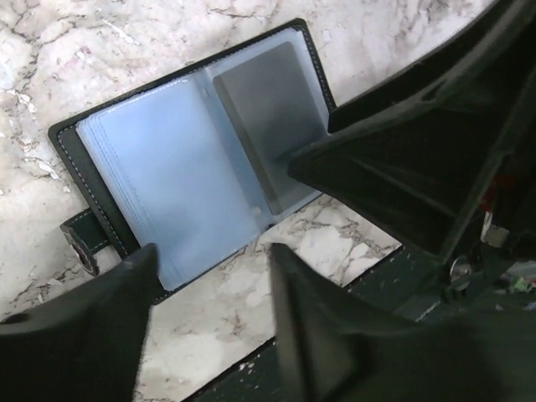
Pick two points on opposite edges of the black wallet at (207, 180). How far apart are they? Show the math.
Physical span ~ 10.0 cm
Edge pixels: (162, 78), (238, 249)
Span in pixels = sqrt((238 - 162)**2 + (249 - 78)**2) = 187 px
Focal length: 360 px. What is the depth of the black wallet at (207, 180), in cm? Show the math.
Distance from the camera = focal length * physical span / span in pixels = 360 * 10.0 / 187 = 19.3 cm
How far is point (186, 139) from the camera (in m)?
0.186
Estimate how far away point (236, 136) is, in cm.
19.9
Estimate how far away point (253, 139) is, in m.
0.202
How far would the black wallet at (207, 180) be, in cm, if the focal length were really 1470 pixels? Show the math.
Distance from the camera = focal length * physical span / span in pixels = 1470 * 10.0 / 187 = 78.6 cm
